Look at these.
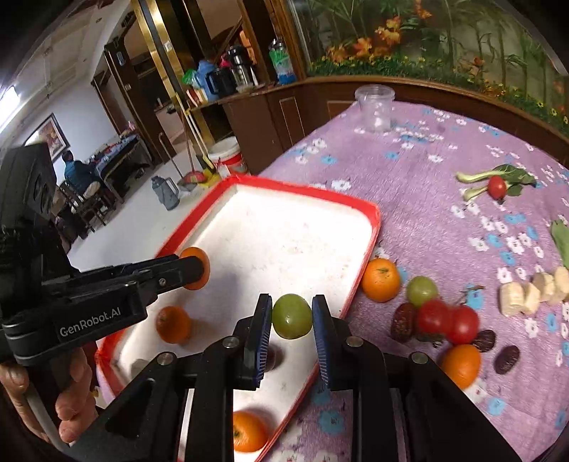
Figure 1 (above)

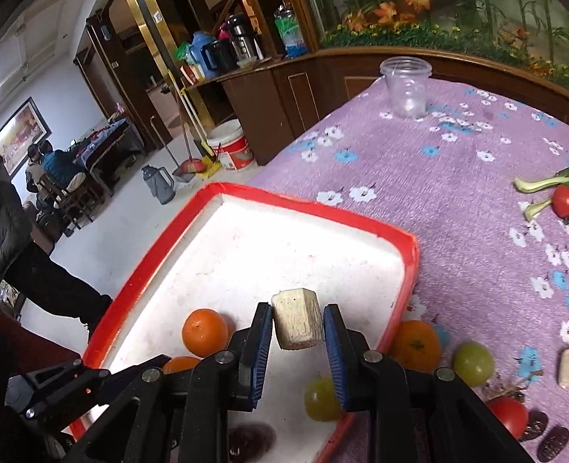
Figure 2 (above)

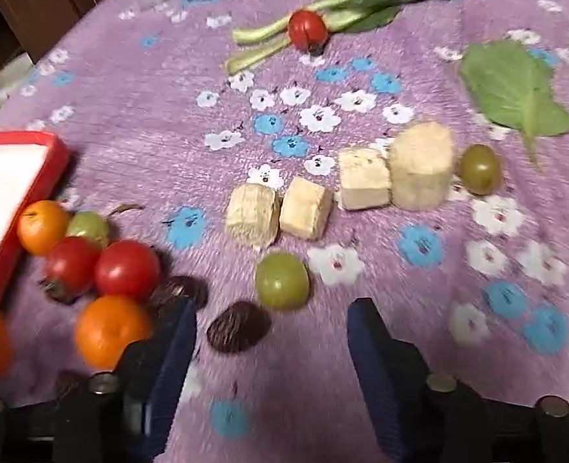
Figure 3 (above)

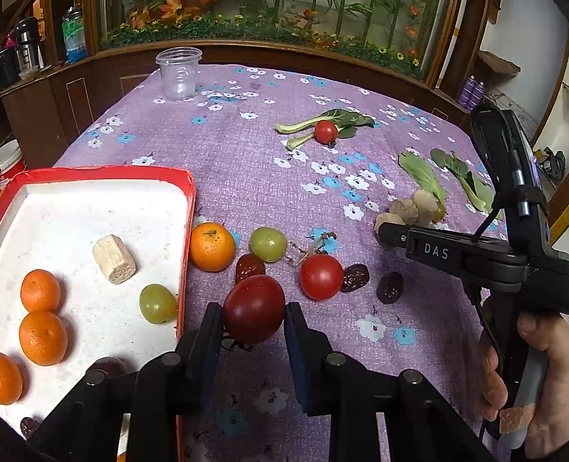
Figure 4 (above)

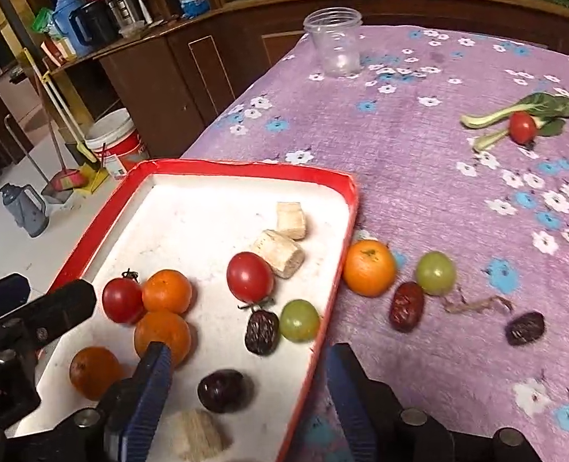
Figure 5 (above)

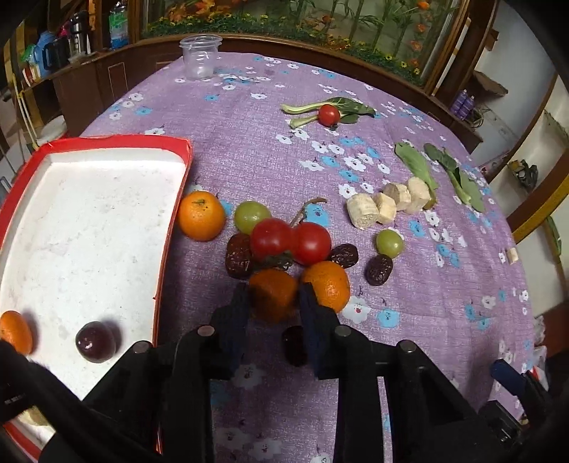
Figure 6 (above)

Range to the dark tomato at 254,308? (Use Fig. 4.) ~10.7 centimetres
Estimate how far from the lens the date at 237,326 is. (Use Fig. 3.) ~16.5 centimetres
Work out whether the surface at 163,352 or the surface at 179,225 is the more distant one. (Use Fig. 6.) The surface at 179,225
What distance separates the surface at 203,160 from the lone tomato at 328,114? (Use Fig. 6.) ~18.4 centimetres
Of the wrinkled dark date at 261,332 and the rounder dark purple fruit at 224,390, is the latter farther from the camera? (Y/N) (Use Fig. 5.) N
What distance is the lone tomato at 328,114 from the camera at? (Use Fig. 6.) ~26.5 centimetres
